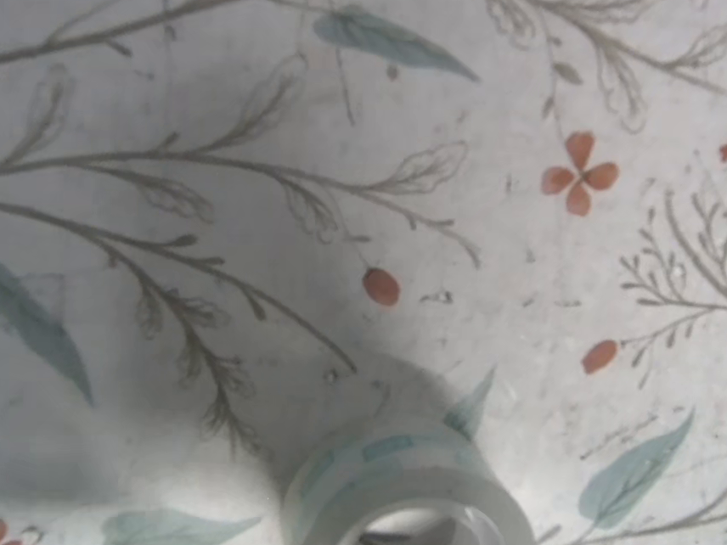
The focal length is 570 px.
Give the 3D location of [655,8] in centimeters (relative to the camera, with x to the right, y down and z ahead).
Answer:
(5.1, -4.3, 10.9)

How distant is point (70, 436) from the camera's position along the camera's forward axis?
4.03 inches

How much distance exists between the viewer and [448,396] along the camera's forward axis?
11.8 centimetres

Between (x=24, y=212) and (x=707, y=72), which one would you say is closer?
(x=24, y=212)

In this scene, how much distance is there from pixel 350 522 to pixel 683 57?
0.099 metres

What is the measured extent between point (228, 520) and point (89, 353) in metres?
0.043

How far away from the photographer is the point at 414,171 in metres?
0.106

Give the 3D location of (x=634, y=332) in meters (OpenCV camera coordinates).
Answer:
(0.055, 0.012, 0.124)

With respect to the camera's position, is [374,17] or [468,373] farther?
[468,373]

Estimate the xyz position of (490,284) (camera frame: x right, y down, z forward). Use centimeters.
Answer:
(2.4, 0.3, 11.5)

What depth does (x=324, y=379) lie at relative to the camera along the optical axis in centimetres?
11.2

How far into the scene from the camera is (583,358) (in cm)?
12.3

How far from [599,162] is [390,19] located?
0.047 metres

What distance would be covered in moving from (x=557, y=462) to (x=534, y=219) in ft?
0.169

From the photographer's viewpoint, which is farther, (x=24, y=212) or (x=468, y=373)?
(x=468, y=373)

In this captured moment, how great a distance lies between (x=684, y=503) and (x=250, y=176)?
0.121 meters

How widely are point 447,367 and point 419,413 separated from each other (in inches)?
0.42

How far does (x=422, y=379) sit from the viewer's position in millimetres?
116

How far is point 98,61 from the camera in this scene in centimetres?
9.0

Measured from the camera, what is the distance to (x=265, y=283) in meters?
0.104

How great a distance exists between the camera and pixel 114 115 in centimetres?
9.2
